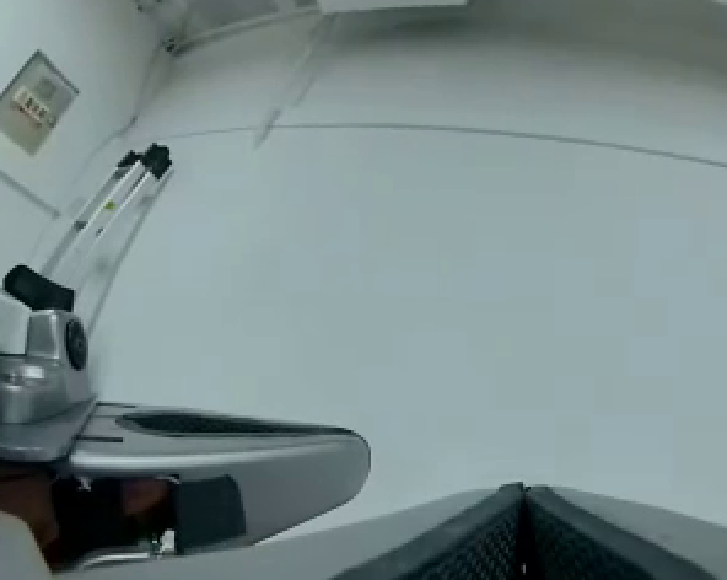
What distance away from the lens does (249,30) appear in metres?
2.714

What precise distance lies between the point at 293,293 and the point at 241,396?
1.285ft

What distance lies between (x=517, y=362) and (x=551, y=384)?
115 millimetres

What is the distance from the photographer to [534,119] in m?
1.271

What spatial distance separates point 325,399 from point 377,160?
923 mm

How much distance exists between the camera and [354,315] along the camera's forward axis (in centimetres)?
124.0

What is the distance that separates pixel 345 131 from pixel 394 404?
120.7 centimetres

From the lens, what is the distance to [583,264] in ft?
3.174

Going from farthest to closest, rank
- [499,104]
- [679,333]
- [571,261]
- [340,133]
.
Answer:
[340,133] → [499,104] → [571,261] → [679,333]

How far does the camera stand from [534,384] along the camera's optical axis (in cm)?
90.5

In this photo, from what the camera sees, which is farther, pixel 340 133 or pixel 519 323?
pixel 340 133

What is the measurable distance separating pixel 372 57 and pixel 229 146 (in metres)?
0.871

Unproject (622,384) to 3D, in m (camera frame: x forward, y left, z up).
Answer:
(0.791, -0.662, -0.260)

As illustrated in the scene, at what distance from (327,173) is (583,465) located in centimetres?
142.3

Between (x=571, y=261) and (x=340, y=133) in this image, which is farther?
(x=340, y=133)

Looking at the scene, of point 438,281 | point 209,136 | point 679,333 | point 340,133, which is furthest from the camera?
point 209,136

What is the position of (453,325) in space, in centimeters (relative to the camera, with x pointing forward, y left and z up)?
(107.8, -25.7, -10.6)

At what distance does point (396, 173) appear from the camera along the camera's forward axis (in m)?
1.425

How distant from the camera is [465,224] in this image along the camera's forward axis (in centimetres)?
120.1

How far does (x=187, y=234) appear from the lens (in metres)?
1.829

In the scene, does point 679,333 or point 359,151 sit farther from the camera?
point 359,151

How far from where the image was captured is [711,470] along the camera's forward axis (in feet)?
1.945

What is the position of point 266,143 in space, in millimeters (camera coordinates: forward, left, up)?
(1876, 503, 704)
